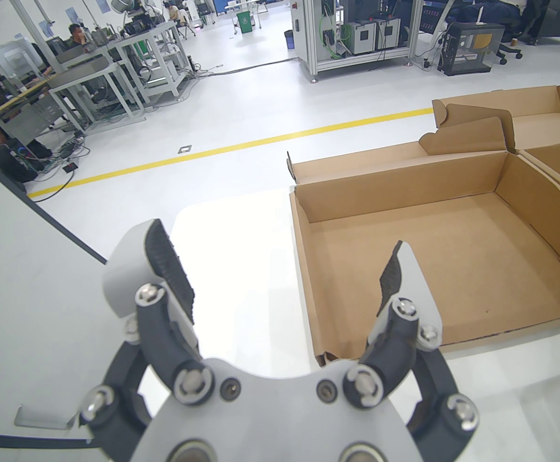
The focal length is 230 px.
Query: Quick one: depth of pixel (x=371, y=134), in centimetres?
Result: About 182.2 cm.
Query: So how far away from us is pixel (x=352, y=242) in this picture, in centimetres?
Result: About 32.6 cm.
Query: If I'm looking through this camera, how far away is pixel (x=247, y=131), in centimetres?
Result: About 221.1 cm.
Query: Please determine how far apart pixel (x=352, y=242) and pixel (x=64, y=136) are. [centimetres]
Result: About 461.2 cm.
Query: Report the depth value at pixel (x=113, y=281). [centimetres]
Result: About 8.8 cm.
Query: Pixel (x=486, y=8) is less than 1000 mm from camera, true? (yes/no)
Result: No.
